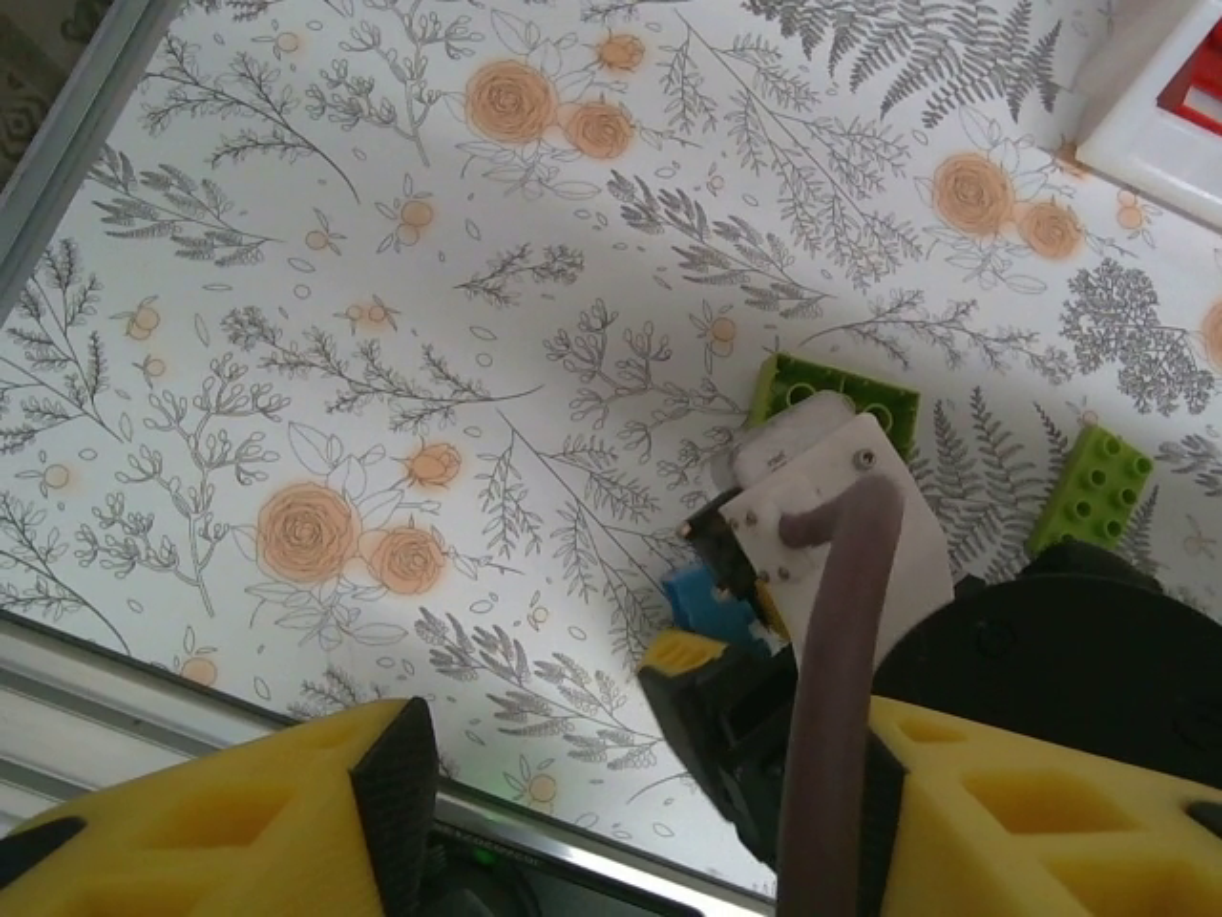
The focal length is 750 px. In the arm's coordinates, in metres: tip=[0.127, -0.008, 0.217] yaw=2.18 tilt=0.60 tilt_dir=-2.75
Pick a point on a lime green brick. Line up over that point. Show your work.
Lime green brick: pixel (1104, 476)
Spot straight below the gripper: (554, 613)
Error right in the picture: about 0.240 m
Error up in the picture: about 0.053 m
Picture right, in the arm's axes = (cos(yaw), sin(yaw)) = (cos(2.18), sin(2.18)) = (-0.572, 0.820)
Picture up, in the arm's axes = (-sin(yaw), cos(yaw)) = (-0.820, -0.572)
Move = error right * picture right + error up * picture up = 0.240 * (-0.572, 0.820) + 0.053 * (-0.820, -0.572) = (-0.181, 0.166) m
New position = tip + move = (0.127, -0.008) + (-0.181, 0.166) = (-0.054, 0.158) m
Distance to move = sqrt((-0.181)^2 + 0.166^2) = 0.246 m
Lined up already (within 0.02 m)? 0.246 >= 0.02, so no
